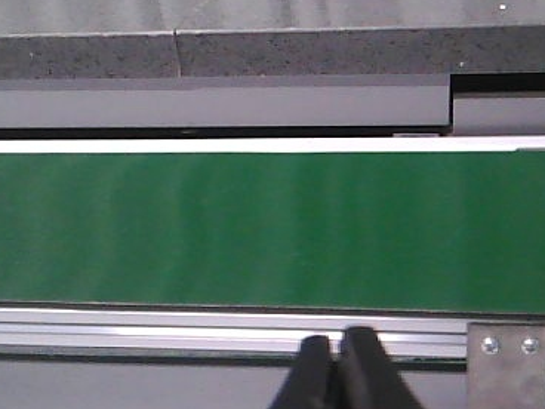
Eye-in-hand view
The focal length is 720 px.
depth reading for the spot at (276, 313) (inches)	11.9
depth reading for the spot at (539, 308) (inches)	11.0
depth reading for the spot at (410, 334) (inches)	11.5
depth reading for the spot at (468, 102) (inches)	22.5
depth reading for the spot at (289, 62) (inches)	22.6
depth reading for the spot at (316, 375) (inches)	3.8
